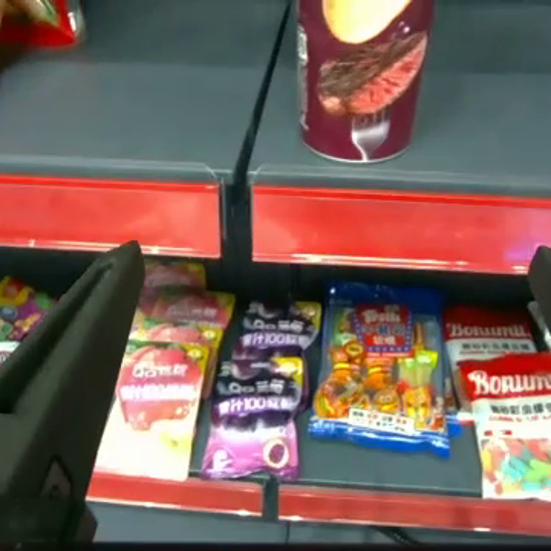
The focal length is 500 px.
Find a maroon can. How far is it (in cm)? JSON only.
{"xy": [366, 77], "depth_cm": 23.9}
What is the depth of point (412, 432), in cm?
56.7
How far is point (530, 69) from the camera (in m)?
0.356
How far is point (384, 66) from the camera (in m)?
0.236
